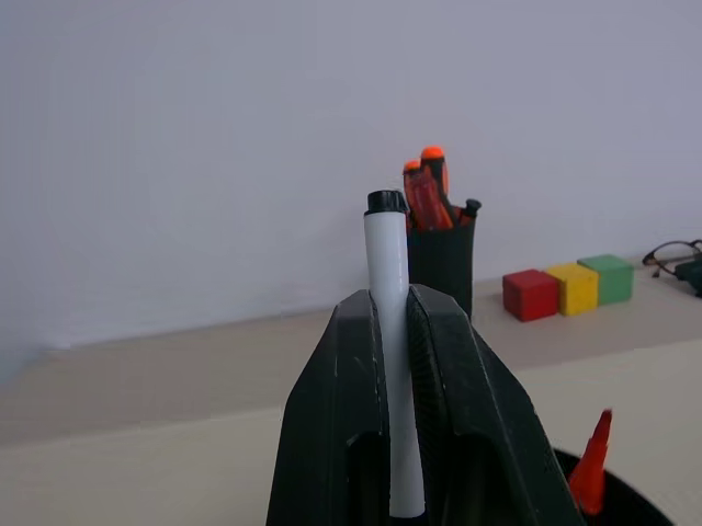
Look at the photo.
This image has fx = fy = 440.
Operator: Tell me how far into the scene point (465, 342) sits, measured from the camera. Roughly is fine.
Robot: 7 centimetres
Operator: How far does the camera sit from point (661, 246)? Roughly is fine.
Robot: 51 centimetres
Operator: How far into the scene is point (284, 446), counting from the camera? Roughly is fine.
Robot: 6 centimetres
